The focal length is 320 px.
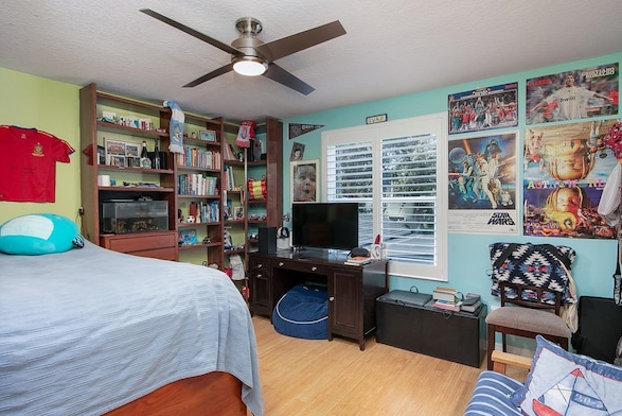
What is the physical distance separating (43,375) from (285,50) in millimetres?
1879

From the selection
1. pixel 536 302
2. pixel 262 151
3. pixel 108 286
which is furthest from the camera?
pixel 262 151

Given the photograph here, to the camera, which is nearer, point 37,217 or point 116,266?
point 116,266

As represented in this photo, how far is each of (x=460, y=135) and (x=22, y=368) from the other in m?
3.41

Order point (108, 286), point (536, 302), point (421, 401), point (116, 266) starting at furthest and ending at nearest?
1. point (536, 302)
2. point (421, 401)
3. point (116, 266)
4. point (108, 286)

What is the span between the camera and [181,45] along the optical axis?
2329mm

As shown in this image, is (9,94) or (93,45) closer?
(93,45)

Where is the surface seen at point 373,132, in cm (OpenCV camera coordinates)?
(71, -86, 368)

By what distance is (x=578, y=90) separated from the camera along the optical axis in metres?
2.65

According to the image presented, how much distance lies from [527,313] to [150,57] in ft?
11.5

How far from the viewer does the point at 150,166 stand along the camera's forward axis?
3.52 meters

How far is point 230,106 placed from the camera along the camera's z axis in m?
3.78

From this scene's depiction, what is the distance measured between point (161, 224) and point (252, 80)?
1.83 meters

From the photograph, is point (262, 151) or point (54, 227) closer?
point (54, 227)

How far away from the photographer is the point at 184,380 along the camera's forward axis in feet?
4.97

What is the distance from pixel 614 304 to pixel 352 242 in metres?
2.13

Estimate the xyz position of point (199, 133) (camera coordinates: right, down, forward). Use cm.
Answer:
(-138, -93, 402)

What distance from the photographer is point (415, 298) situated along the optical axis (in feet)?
10.4

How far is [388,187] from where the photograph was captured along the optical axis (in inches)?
142

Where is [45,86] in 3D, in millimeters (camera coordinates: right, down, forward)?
(-2405, -1098, 2924)

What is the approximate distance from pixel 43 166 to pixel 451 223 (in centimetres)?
385

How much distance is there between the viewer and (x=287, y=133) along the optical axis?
4.41m

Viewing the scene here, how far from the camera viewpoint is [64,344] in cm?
112
